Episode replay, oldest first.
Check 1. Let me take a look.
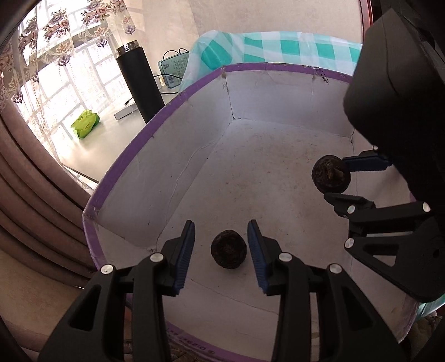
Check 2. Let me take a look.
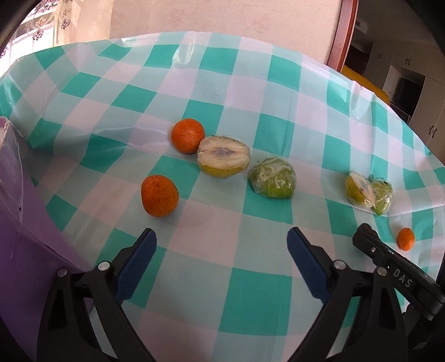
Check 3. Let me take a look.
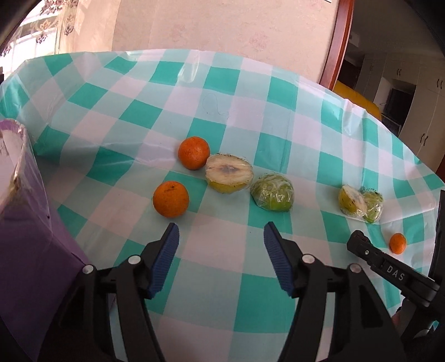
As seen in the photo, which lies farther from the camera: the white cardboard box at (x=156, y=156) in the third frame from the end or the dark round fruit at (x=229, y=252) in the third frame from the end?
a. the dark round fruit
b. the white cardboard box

b

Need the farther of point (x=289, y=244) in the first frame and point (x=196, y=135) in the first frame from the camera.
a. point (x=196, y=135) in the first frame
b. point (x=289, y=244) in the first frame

a

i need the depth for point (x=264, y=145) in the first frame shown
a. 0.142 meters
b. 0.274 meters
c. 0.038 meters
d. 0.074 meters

b

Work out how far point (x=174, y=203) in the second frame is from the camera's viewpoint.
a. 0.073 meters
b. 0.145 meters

b

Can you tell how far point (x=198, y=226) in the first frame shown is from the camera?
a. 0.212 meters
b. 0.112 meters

a

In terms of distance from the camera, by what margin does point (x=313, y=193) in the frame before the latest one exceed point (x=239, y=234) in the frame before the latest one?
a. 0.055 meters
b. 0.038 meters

a

